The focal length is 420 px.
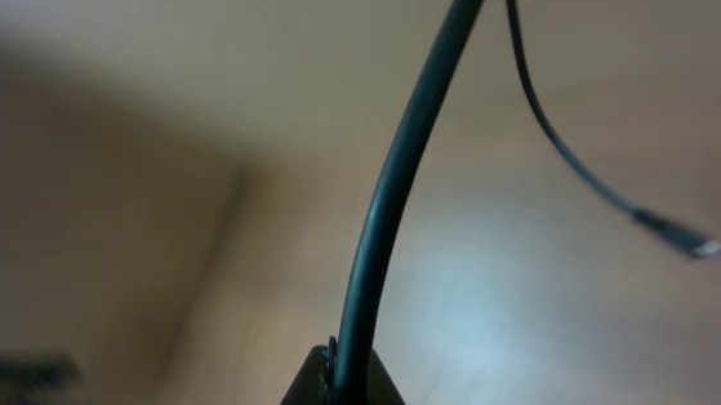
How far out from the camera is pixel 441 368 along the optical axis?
0.404 meters

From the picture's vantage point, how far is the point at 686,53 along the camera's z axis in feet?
1.102

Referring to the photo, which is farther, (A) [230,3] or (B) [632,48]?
(A) [230,3]

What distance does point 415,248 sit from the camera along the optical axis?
48.3 cm

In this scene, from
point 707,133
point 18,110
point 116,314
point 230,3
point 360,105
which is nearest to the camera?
point 707,133

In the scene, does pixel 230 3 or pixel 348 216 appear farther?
pixel 348 216

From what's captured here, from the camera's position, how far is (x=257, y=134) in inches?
32.74

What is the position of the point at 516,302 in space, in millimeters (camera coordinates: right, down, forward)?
(140, 90, 379)

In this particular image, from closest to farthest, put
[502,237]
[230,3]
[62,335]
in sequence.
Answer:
[502,237]
[230,3]
[62,335]

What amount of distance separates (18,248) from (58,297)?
0.106m

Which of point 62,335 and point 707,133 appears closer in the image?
point 707,133

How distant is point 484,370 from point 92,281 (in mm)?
709

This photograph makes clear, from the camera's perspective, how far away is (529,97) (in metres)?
0.452

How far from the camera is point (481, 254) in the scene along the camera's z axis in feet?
1.382

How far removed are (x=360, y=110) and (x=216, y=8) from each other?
8.86 inches

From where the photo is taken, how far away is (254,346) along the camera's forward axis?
62.9 centimetres

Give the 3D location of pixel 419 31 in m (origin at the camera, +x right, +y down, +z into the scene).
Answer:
(0.056, -0.164, 0.407)

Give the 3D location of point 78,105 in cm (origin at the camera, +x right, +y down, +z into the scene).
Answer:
(-50.2, -17.3, 72.3)

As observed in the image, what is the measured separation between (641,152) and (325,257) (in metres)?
0.388

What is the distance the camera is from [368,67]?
19.33 inches

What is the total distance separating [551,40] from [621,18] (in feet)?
0.178

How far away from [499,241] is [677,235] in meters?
0.140

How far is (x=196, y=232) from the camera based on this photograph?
2.834ft
